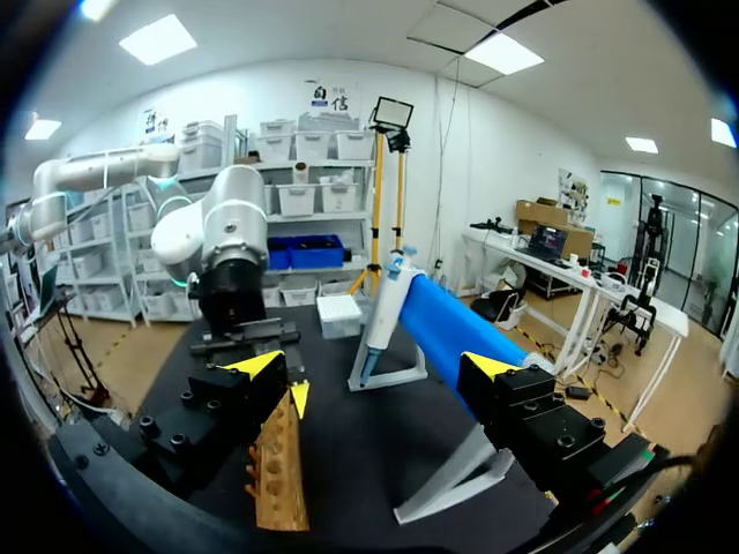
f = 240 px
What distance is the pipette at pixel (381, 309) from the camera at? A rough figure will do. about 0.3 m
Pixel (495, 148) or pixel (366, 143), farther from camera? pixel (495, 148)
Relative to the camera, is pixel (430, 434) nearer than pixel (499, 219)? yes
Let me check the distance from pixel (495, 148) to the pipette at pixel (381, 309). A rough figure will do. about 3.1 m
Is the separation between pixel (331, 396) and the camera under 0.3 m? no
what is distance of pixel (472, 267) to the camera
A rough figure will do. about 2.9 m
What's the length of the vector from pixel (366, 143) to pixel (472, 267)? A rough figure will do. about 2.0 m
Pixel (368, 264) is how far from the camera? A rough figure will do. about 1.9 m
